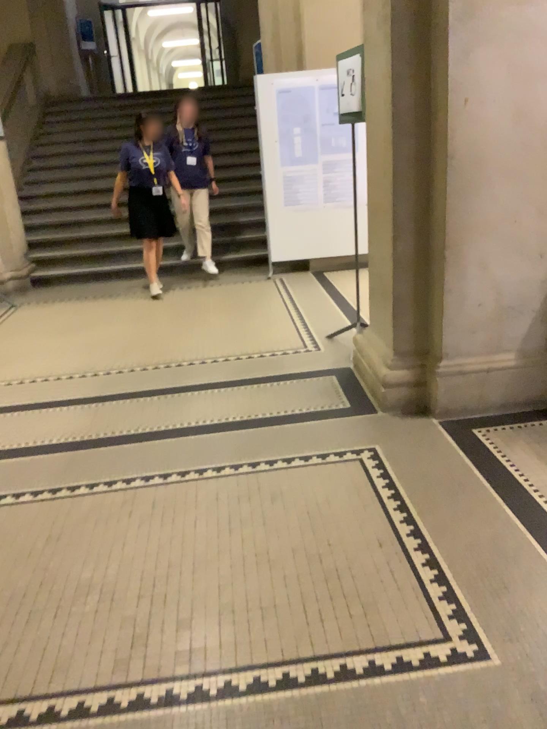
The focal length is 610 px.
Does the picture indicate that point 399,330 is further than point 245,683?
Yes

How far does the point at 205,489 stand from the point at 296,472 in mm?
406

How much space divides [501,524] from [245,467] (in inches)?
44.0

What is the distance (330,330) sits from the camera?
14.9 ft

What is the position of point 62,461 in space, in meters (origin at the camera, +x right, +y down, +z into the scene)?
(-1.01, 0.50, 2.94)

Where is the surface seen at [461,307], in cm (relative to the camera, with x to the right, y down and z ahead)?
(91, -23, 293)

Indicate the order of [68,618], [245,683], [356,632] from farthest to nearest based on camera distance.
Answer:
[68,618]
[356,632]
[245,683]

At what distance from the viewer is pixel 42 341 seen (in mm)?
4770

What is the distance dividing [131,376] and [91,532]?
1.70 meters

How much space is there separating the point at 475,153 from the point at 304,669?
2174 mm

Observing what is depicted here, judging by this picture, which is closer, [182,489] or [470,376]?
[182,489]

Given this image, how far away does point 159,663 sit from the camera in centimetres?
176

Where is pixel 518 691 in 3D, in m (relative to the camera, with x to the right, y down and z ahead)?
(0.64, 0.87, 1.58)

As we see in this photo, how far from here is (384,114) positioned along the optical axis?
3.02 meters

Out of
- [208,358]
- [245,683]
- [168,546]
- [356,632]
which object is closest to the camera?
[245,683]

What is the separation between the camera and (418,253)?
3012mm

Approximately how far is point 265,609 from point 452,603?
580 millimetres

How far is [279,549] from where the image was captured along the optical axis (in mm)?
2195

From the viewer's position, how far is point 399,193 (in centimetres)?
296

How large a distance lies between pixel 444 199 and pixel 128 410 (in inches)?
79.4

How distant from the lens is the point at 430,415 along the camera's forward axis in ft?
10.2

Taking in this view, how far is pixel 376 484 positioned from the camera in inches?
100

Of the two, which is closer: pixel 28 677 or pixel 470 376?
pixel 28 677
